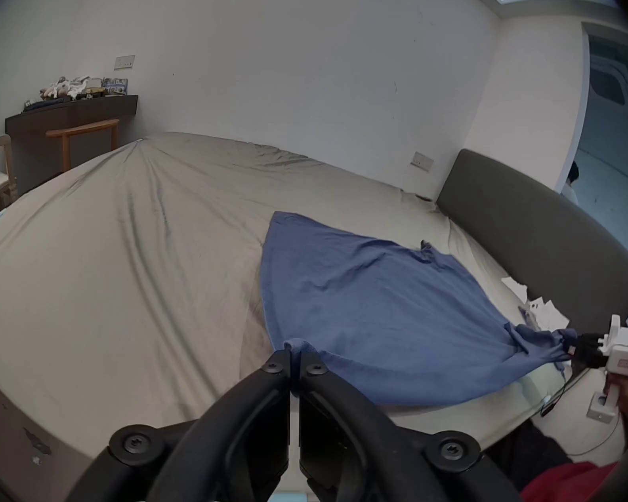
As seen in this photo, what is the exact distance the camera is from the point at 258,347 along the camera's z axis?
26.3cm

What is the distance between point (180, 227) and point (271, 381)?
0.426 metres

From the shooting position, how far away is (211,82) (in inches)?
39.71

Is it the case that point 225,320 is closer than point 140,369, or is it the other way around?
point 140,369

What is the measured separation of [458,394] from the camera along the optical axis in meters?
0.258

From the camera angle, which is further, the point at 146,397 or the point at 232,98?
the point at 232,98

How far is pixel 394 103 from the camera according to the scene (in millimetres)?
1185

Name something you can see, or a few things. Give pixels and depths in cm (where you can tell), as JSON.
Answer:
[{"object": "dark shelf", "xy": [71, 113]}, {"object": "shirt", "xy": [372, 305], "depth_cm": 39.4}]

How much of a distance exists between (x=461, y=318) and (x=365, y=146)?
122.7 centimetres

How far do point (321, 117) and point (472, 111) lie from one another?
1.159m

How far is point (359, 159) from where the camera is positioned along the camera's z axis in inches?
54.90

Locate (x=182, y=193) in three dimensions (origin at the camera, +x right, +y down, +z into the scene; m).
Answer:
(-0.347, -0.156, 0.518)

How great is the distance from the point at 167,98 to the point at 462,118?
6.572ft

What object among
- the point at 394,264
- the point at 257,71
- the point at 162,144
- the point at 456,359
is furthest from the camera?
the point at 257,71

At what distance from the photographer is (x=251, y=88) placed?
107.4 centimetres

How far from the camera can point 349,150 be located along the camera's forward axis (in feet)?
4.445

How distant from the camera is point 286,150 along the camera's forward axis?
4.341ft

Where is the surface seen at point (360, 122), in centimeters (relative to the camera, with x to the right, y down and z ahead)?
(30.2, -80.2, 125.4)
